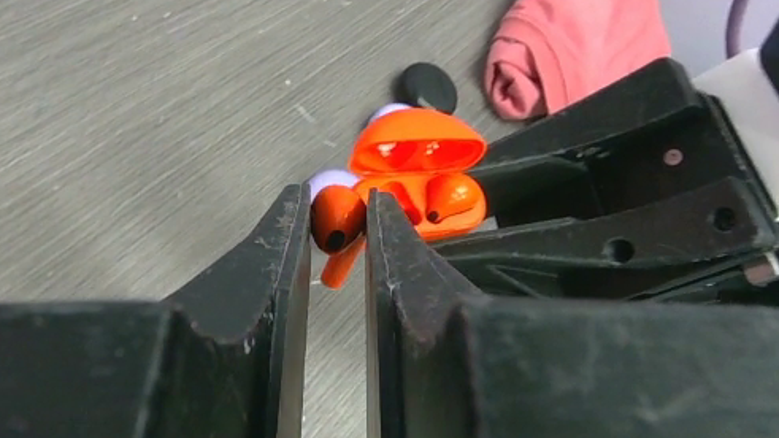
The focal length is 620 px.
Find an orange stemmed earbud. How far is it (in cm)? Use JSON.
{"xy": [452, 192], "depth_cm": 20.3}
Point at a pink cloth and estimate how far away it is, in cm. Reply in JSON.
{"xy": [583, 26], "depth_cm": 53.0}
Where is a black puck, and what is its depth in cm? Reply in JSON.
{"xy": [424, 84], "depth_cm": 46.0}
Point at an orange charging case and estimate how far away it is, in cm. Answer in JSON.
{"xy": [413, 145], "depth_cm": 19.9}
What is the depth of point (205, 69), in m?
0.402
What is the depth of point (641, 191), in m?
0.227
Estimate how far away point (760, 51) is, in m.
0.215
